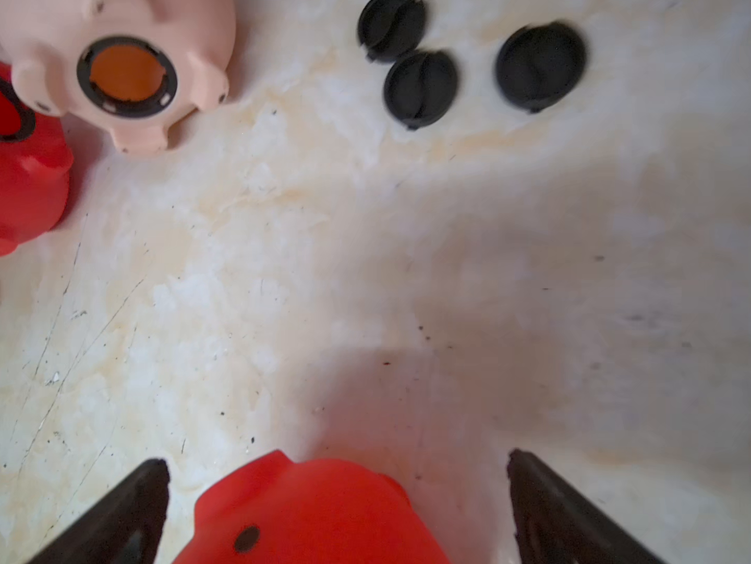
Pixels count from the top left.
In gripper coordinates, the vertical delta from the gripper's pointing axis to the pale pink piggy bank is 10.9 centimetres up.
Depth-wise, along the approach, the pale pink piggy bank lies in front of the fingers by 13.1 centimetres.
The lateral shift required before the jaws line up with the pale pink piggy bank is 10.1 centimetres to the left.
